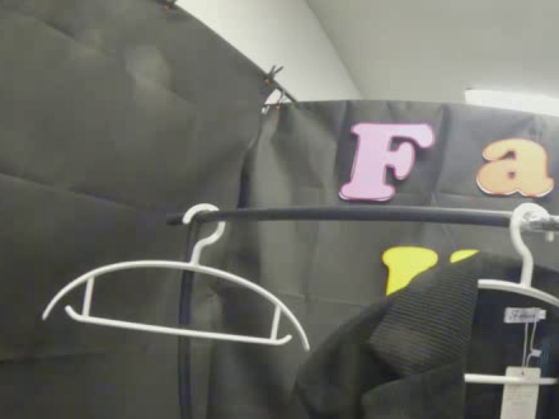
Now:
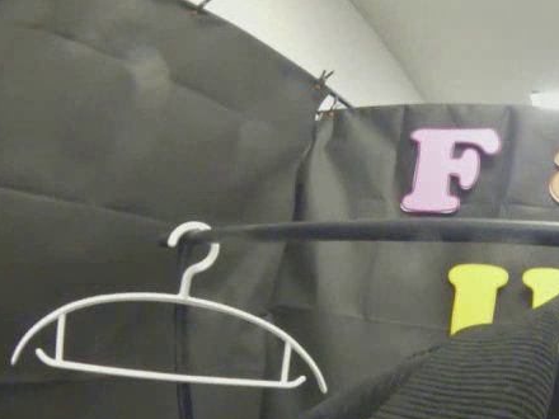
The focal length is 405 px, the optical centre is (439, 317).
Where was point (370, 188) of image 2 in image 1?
[311, 177]
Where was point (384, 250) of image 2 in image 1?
[324, 235]
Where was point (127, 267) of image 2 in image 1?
[97, 249]
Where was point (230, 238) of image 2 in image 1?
[231, 218]
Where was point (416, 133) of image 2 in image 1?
[356, 127]
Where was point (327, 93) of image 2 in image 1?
[274, 87]
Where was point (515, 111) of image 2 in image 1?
[449, 108]
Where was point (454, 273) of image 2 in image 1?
[388, 255]
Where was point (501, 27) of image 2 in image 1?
[440, 24]
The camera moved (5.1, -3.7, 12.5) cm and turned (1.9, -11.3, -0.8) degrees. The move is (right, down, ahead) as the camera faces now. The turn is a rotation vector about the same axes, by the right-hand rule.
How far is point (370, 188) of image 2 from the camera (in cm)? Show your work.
Same point in image 1: (311, 177)
Lens distortion: too large to triangulate
Depth by eye: about 118.0 cm
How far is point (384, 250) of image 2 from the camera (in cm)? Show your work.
Same point in image 1: (324, 235)
Lens distortion: too large to triangulate
Depth by eye: about 110.1 cm
